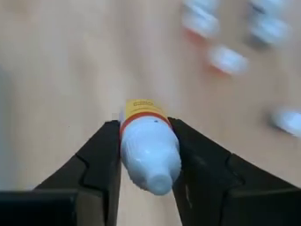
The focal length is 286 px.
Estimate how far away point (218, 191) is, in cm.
6.1
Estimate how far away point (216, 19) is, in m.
0.28
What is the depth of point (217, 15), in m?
0.28
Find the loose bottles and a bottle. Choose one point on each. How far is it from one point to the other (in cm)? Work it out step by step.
Loose bottles: at (267, 29), depth ≈ 22.8 cm
Bottle: at (149, 148), depth ≈ 7.4 cm
Difference in the image plane ≈ 12.8 cm
Depth difference = 22.8 - 7.4 = 15.4 cm
Straight-line distance = √(difference in the image plane² + depth difference²) = √(12.8² + 15.4²) = 20.0 cm
